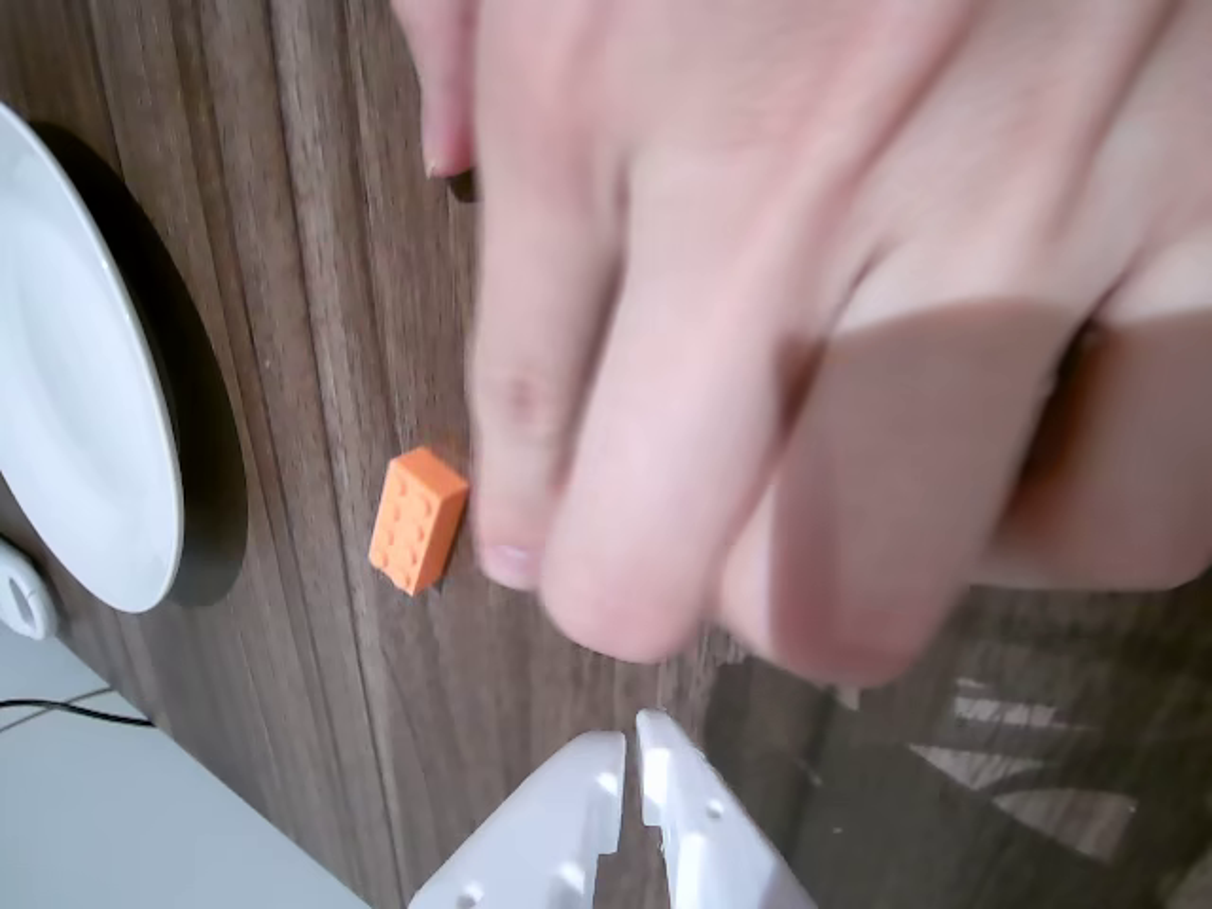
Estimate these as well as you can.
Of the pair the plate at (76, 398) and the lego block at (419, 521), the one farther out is the plate.
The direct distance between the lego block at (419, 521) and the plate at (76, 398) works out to 0.203 m.
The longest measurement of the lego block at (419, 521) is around 0.035 m.
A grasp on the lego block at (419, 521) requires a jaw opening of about 0.020 m.
